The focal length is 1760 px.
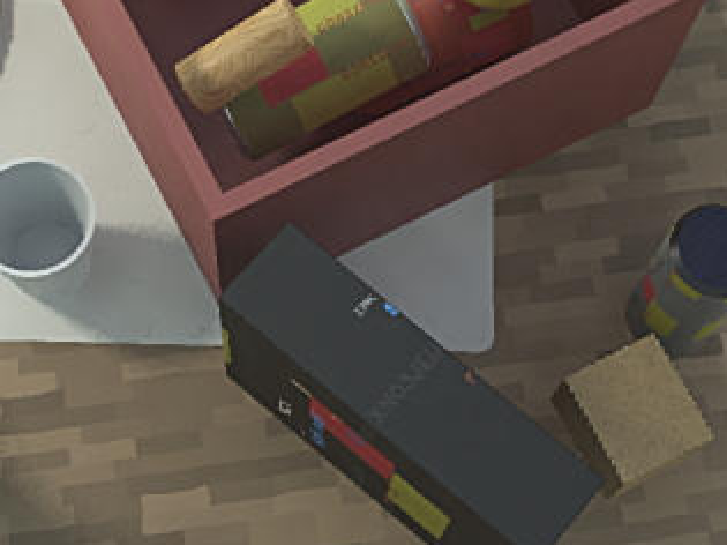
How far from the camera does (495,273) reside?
1078mm

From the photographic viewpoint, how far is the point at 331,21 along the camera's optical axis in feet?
3.23

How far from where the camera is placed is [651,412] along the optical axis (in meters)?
1.00

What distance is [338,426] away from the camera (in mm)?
936

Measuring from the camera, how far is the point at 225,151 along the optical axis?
1.09 metres

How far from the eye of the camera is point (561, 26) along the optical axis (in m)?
1.13

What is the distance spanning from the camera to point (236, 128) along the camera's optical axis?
98.2cm

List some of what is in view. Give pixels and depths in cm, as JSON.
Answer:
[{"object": "can", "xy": [335, 70], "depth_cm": 98.3}]

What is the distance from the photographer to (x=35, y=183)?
1.02 m

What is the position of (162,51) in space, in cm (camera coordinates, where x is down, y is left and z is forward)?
(-13.8, 12.6, 110.8)

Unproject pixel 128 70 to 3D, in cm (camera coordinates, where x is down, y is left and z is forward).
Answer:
(-10.8, 12.6, 94.7)
